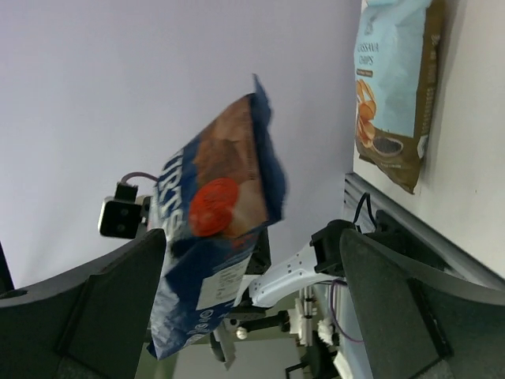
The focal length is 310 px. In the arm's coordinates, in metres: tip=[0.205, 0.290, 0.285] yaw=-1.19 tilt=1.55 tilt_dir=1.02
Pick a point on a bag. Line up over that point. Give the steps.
Bag: pixel (221, 237)
Spot straight below the gripper: (251, 233)
Gap right in the picture ≈ 0.005 m (measured in the arm's xy plane; from this camera angle, the point appears left of the landing spot)
Gap up in the picture ≈ -0.001 m
Picture right, in the arm's axes = (cos(yaw), sin(yaw)) = (cos(-1.19), sin(-1.19)) = (0.372, -0.928)
Picture up, in the arm's axes = (-sin(yaw), cos(yaw)) = (0.928, 0.372)
Move = gap right * picture right + gap up * picture up = 0.005 * (0.372, -0.928) + (-0.001) * (0.928, 0.372) = (0.001, -0.005) m
Goal = tip + move = (0.205, 0.290) + (0.001, -0.005) = (0.206, 0.285) m
Length of the move = sqrt(0.001^2 + (-0.005)^2) = 0.005 m
Lined up already (within 0.02 m)? 0.005 < 0.02, so yes
